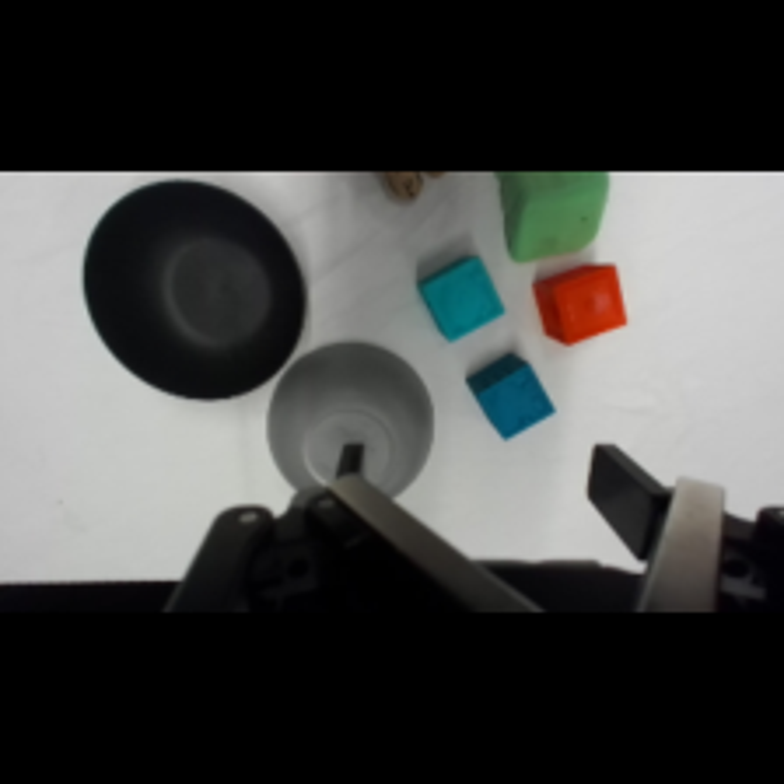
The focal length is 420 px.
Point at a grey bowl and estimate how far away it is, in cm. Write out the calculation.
Position in the image: (351, 411)
Edges: (271, 411), (432, 423)
Span in pixels = √((432 - 271)² + (423 - 411)²) = 161 px
True span ≈ 15.6 cm
Distance from the camera = focal length × true span / span in pixels = 420 × 15.6 / 161 = 40.7 cm
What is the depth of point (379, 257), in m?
0.404
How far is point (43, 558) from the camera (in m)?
0.469
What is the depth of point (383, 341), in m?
0.426
